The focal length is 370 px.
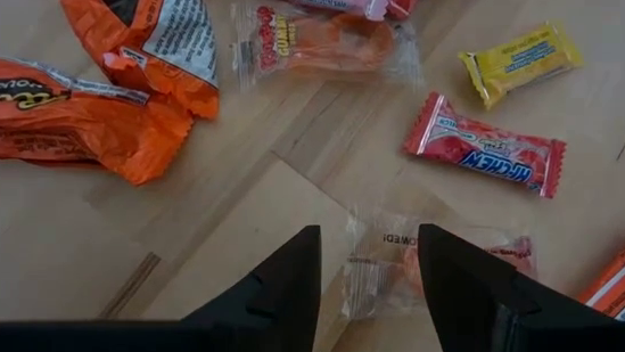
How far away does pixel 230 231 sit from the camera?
12.6 cm

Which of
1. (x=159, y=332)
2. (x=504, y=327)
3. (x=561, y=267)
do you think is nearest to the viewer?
(x=159, y=332)

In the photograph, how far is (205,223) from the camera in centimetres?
12.6

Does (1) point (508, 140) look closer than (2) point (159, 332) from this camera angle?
No

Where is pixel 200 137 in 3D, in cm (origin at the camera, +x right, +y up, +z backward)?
(-3.9, 1.4, -13.2)

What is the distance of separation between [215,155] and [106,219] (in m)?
0.040

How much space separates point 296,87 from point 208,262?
7.1 cm

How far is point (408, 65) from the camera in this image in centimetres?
14.2

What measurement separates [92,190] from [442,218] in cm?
12.2

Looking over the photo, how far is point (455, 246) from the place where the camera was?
86 mm

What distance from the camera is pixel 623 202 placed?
14.8 centimetres

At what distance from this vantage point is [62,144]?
115 mm

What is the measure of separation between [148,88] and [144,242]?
51 mm

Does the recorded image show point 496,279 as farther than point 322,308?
No

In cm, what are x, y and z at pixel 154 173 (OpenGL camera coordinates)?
(-4.9, 0.1, -11.6)

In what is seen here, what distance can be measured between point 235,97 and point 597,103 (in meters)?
0.157

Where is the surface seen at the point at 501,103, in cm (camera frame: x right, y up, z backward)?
(7.9, 3.1, -15.1)

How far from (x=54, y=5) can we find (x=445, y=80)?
5.89 inches

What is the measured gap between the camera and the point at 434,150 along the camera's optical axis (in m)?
0.136

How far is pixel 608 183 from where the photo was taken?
14.9 centimetres

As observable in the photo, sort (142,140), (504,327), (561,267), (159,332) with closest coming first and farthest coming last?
(159,332) → (504,327) → (142,140) → (561,267)

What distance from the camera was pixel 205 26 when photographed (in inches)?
5.06

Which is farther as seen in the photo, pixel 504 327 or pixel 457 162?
pixel 457 162
